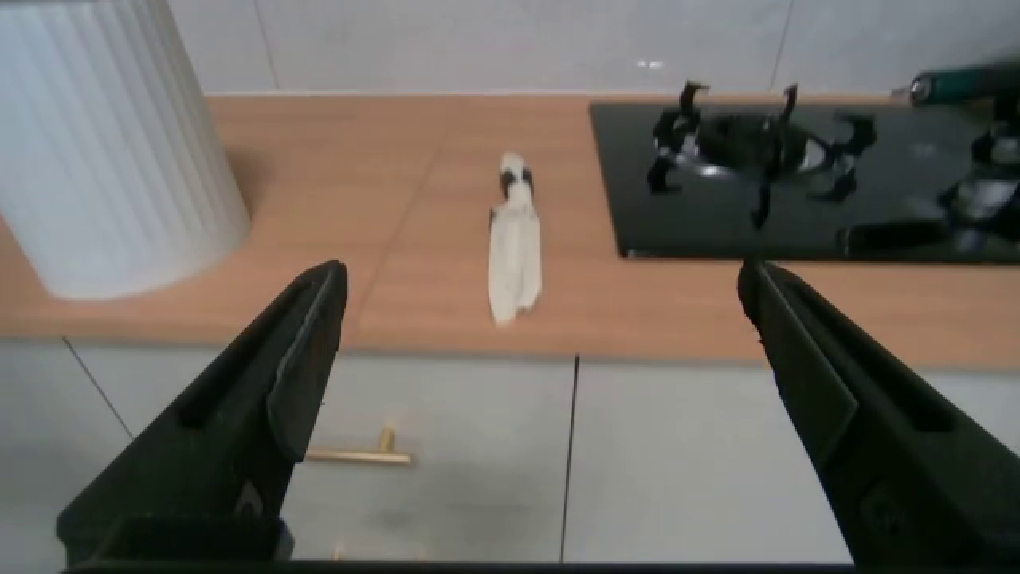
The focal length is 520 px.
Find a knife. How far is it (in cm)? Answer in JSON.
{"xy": [515, 257], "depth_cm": 41.1}
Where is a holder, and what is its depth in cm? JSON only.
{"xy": [112, 150], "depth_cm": 34.4}
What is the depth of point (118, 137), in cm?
34.5
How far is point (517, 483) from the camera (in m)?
0.511
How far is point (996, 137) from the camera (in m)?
0.587
